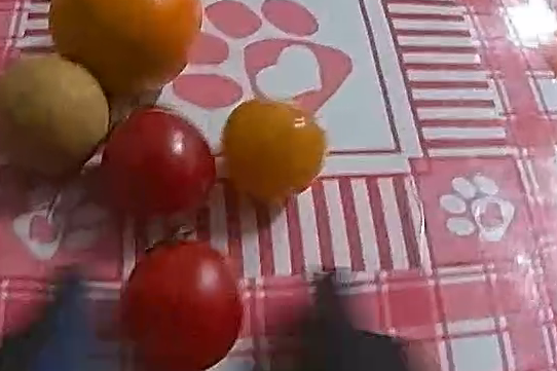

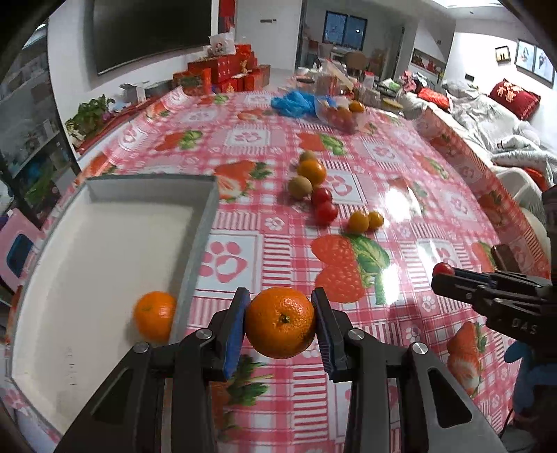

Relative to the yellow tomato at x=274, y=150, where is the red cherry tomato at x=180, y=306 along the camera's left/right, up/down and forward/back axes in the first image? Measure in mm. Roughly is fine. left 19 millimeters, down 27 millimeters, back 20 millimeters
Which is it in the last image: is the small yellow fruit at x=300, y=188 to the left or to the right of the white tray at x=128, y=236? right
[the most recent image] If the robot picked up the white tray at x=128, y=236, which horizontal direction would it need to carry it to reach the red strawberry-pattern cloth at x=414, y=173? right
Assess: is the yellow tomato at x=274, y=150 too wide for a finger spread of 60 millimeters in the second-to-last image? no
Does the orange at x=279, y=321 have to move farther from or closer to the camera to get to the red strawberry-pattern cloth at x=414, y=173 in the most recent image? farther
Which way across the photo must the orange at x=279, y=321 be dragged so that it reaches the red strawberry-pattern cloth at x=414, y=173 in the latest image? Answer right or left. right
